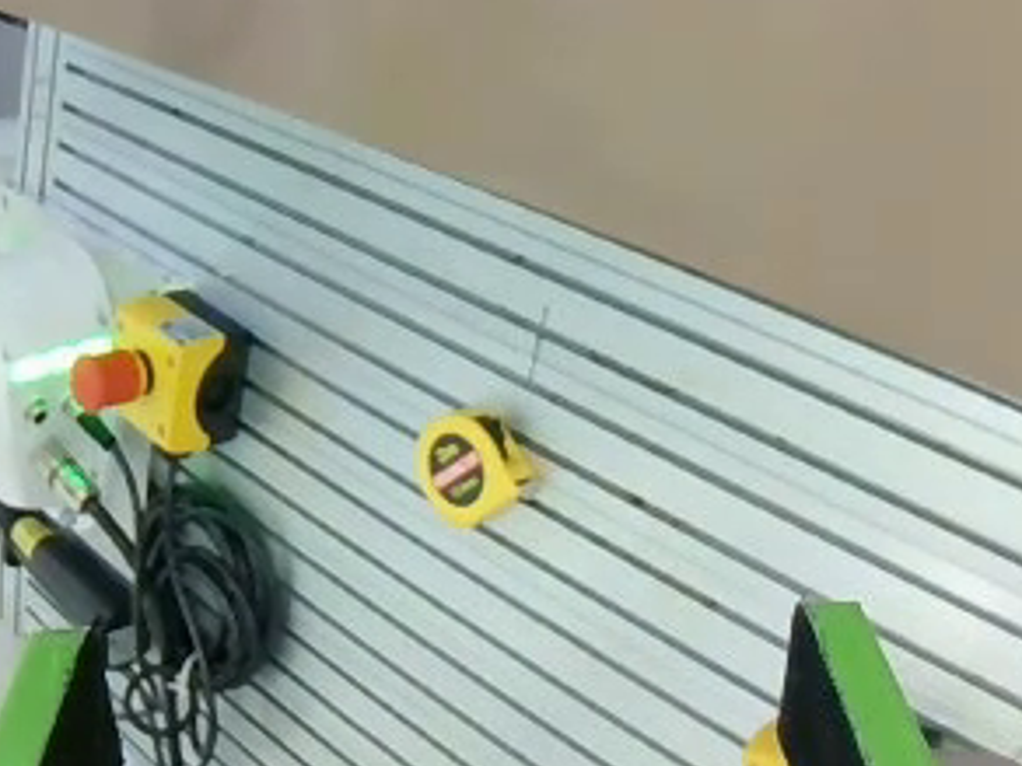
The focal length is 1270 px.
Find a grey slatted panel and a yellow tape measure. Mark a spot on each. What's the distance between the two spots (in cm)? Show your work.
Grey slatted panel: pixel (883, 470), depth ≈ 51.6 cm
Yellow tape measure: pixel (470, 459), depth ≈ 65.7 cm
Offset in the image plane ≈ 17.2 cm
Depth offset = 65.7 − 51.6 = 14.1 cm
Total distance = √(offset in the image plane² + depth offset²) = √(17.2² + 14.1²) = 22.2 cm
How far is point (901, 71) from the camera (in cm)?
35.2
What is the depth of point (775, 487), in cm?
55.4
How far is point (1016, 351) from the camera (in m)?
0.339
